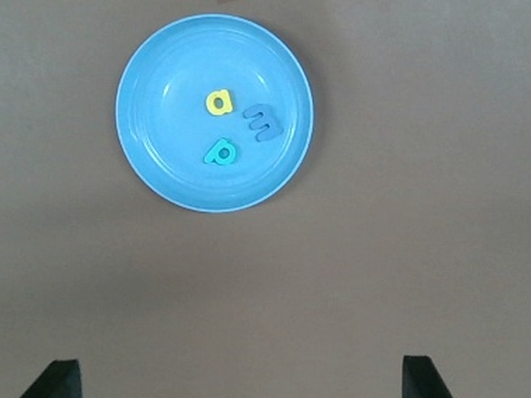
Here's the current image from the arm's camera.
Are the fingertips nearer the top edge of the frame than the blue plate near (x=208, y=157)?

No.

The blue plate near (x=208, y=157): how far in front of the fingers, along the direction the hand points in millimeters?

404 millimetres ahead.

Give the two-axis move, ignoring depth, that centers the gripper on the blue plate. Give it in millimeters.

I'd say 64 millimetres left and 33 millimetres up.

